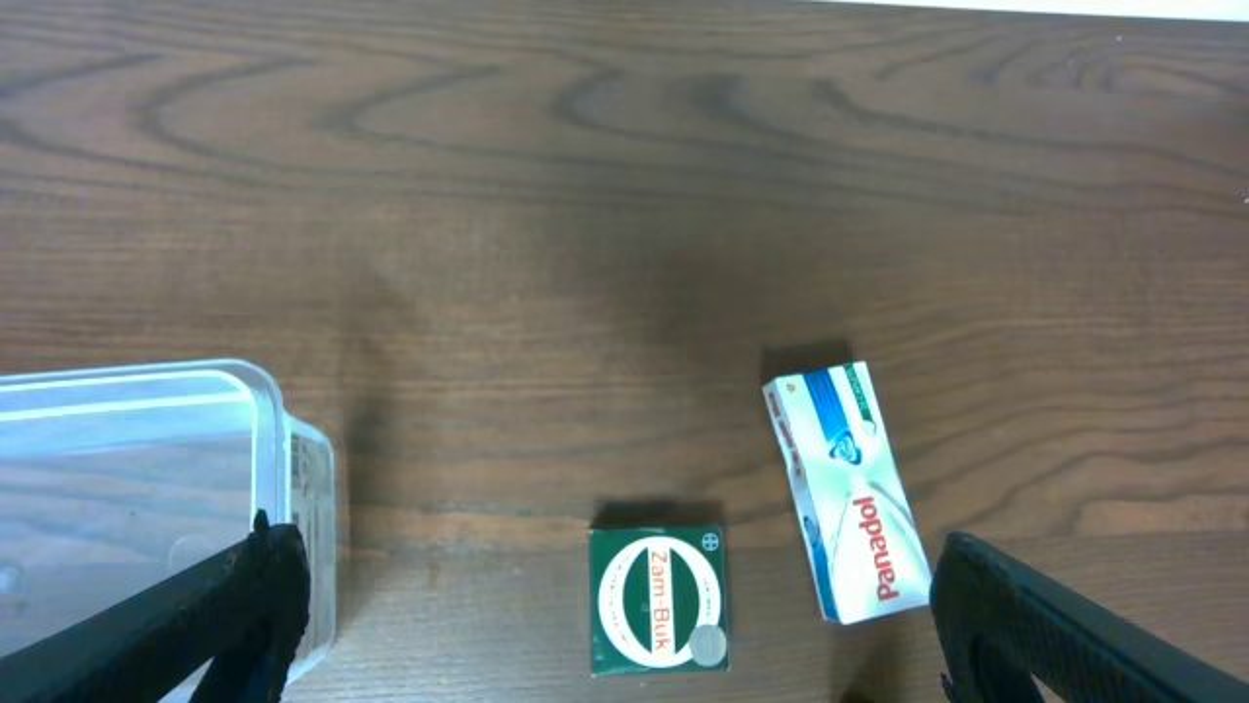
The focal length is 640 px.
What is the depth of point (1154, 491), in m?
0.351
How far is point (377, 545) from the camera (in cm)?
30.6
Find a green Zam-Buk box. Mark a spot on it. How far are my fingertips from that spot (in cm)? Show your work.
Where the fingertips would meet: pixel (617, 581), depth ≈ 9.5 cm
Green Zam-Buk box: pixel (656, 565), depth ≈ 29.0 cm
Forward = object depth − fingertip depth = 29.0 − 9.5 = 19.5 cm
Right of the fingertips ≈ 1.8 cm
Down from the fingertips ≈ 6.4 cm
Straight-line distance = √(forward² + right² + down²) = √(19.5² + 1.8² + 6.4²) = 20.6 cm
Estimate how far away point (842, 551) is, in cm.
29.5
